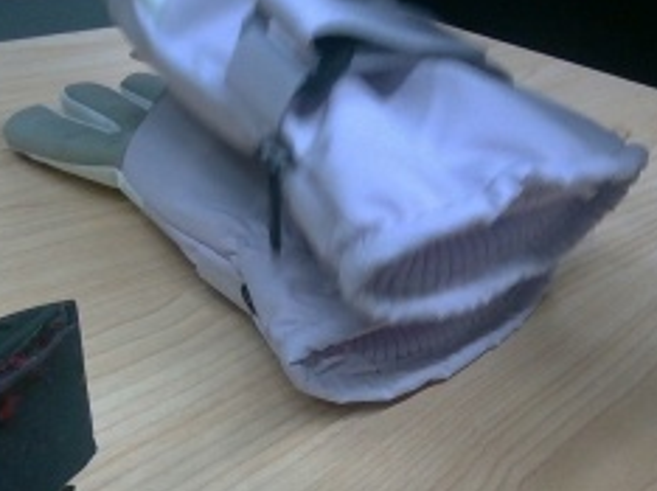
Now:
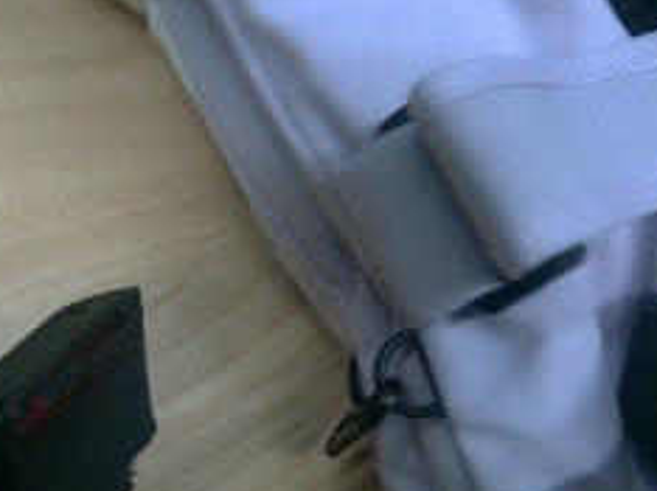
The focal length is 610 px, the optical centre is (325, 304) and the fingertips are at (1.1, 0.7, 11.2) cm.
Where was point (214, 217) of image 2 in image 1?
[160, 275]
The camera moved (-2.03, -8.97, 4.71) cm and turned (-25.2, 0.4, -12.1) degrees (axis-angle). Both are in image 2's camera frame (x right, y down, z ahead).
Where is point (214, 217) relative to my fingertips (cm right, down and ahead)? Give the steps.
In image 1: (160, 275)
Lens distortion: small
With the camera's turn undone = (160, 275) rotated by (25.2, -0.4, 12.1) degrees = (174, -60)
Shift in y = -60 − 217 = -277 px
Pixels from centre = -60 − 304 = -364 px
Depth = (focal length × move down − pixels from centre × move ahead) ÷ shift = (610 × (-8.97) − (-364) × 4.71) ÷ (-277) = (-5471.7 − (-1714.44)) ÷ (-277) = -3757.26 ÷ (-277) = 13.6 cm
Right of the camera = (x − centre x) × depth ÷ focal length = (214 − 325) × 13.6 ÷ 610 = -2.5 cm
Down from the camera = (y − centre y) × depth ÷ focal length = (217 − 304) × 13.6 ÷ 610 = -1.9 cm
Offset = (right, down, depth) − fingertips = (-2.5, -1.9, 13.6) − (1.1, 0.7, 11.2) = (-3.6, -2.6, 2.4) cm
Between the fingers? no
